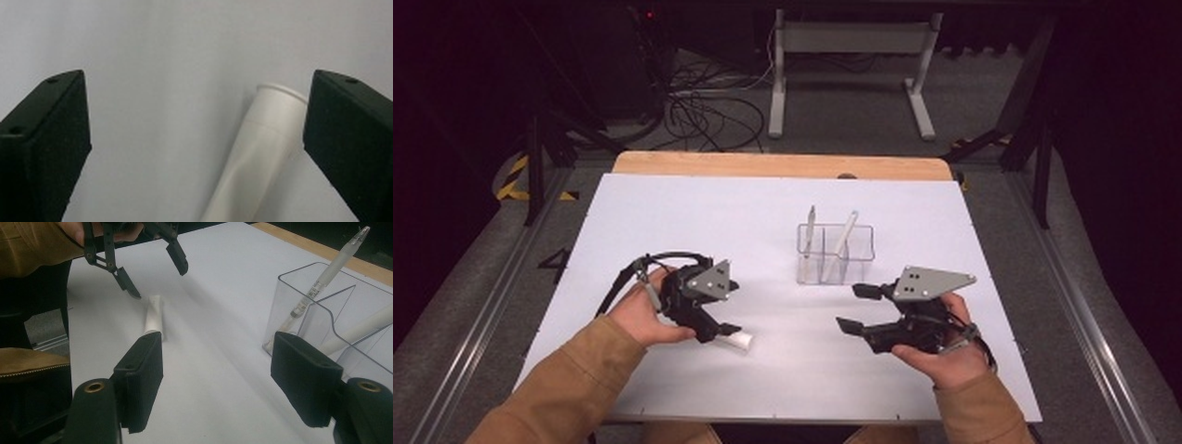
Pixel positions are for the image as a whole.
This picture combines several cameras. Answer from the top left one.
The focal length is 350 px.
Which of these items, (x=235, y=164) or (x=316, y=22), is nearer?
(x=235, y=164)

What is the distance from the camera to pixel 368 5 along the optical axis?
0.178 m

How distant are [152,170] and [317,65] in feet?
0.315

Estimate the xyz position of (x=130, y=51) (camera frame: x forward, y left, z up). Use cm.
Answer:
(18.4, 3.6, 3.2)

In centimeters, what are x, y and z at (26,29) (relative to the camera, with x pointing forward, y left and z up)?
(19.2, 9.9, 4.7)

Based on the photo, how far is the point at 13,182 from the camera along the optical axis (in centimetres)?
7.0

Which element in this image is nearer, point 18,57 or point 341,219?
point 341,219

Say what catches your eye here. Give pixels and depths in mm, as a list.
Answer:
- white tube (243, 189): 144 mm

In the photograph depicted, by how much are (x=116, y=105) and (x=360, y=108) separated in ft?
0.404

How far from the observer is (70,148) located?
0.089 m

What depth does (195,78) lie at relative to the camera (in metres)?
0.177

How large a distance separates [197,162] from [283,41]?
0.075 metres

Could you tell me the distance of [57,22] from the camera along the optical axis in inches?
7.54

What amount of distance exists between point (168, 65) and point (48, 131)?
11.0 centimetres

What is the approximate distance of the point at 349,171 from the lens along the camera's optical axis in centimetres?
8.9

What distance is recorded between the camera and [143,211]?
16.4 cm

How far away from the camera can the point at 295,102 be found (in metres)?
0.147

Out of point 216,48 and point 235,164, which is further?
point 216,48
